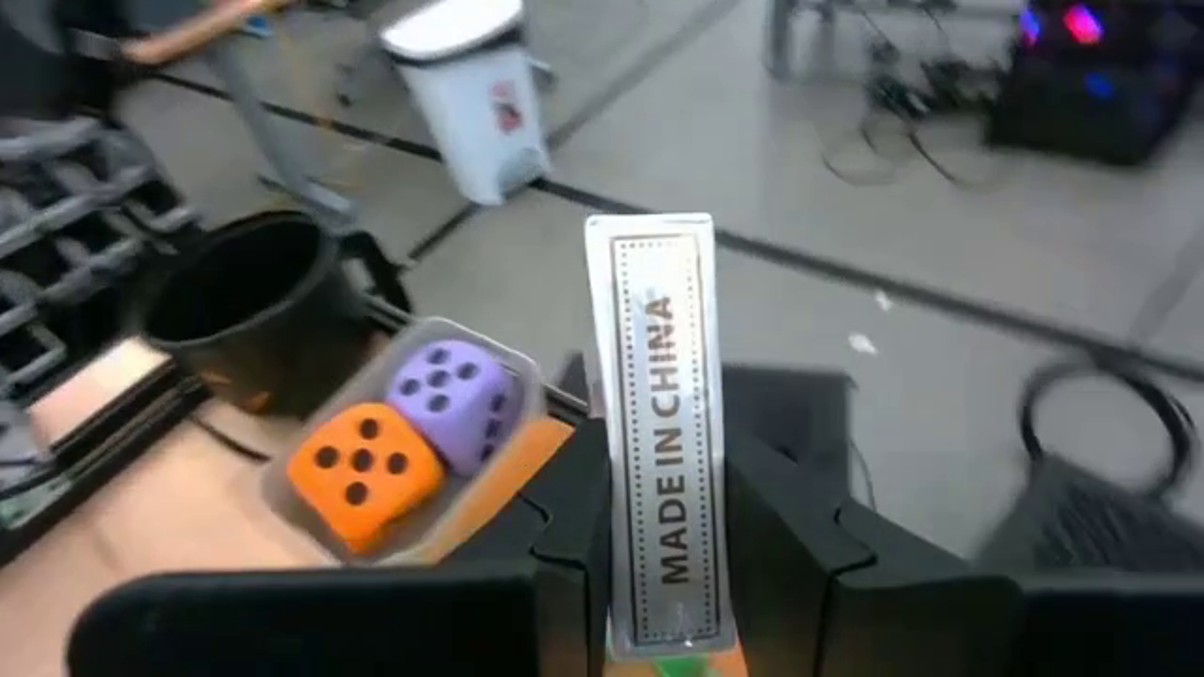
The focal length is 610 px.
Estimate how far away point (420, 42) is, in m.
1.828
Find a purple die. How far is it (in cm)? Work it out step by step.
Pixel: (454, 388)
Opposite edges: (423, 435), (498, 360)
Apparent span = sqrt((498 - 423)^2 + (435 - 360)^2) = 106 px
Real span ≈ 7.7 cm
Depth = focal length * real span / apparent span = 610 * 7.7 / 106 = 44.3 cm
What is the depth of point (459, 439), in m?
0.448
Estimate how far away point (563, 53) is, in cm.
304.7
